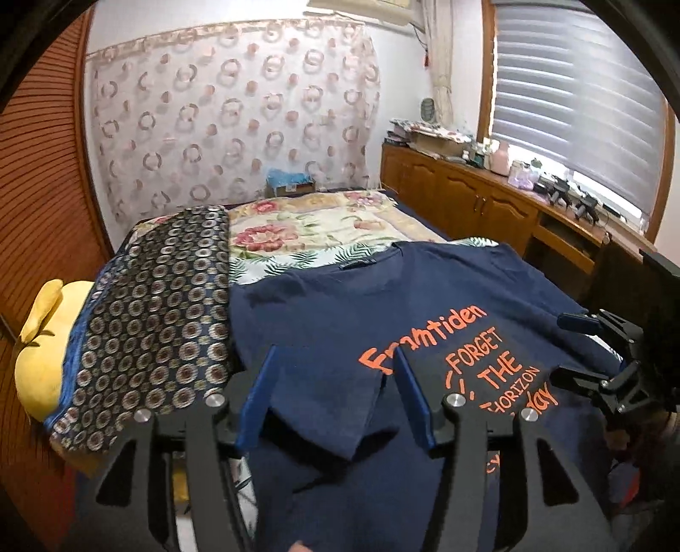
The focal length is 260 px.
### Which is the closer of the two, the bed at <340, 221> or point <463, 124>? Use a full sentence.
Between the bed at <340, 221> and point <463, 124>, the lens is nearest to the bed at <340, 221>.

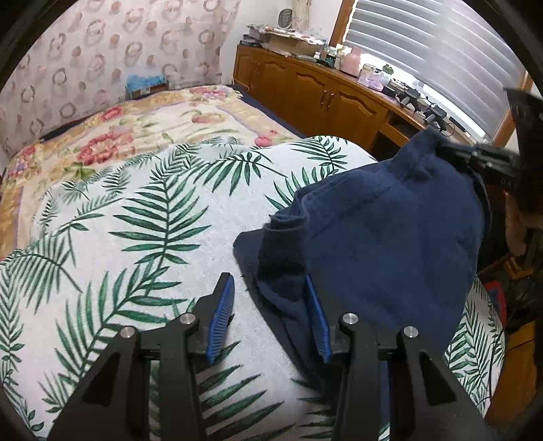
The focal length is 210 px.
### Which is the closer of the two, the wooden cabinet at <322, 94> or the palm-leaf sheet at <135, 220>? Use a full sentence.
Between the wooden cabinet at <322, 94> and the palm-leaf sheet at <135, 220>, the lens is nearest to the palm-leaf sheet.

